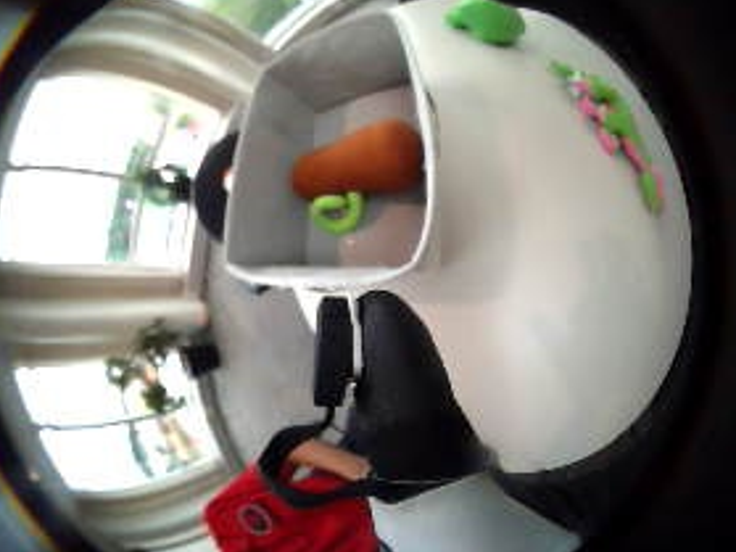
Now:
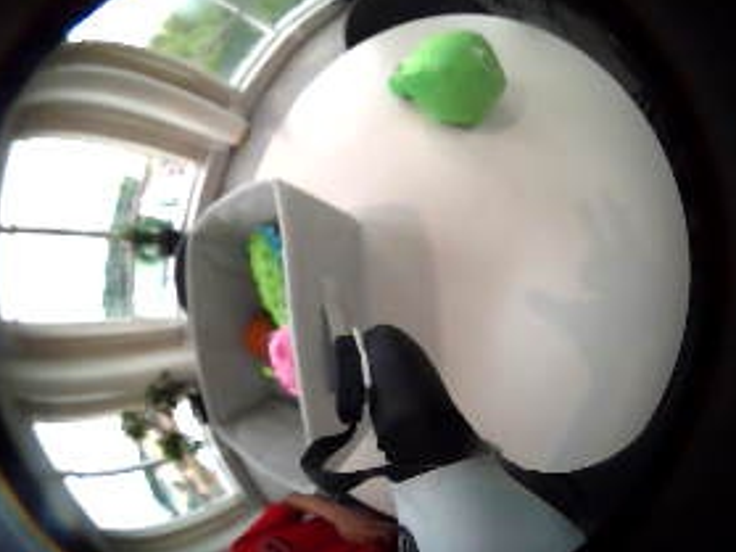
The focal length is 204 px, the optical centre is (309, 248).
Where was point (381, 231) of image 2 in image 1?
[446, 94]
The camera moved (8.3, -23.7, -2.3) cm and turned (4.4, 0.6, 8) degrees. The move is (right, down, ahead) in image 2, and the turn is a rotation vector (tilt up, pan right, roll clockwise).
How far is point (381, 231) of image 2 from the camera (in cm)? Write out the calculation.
In image 1: (446, 94)
Lens distortion: too large to triangulate
Depth ≈ 28.2 cm
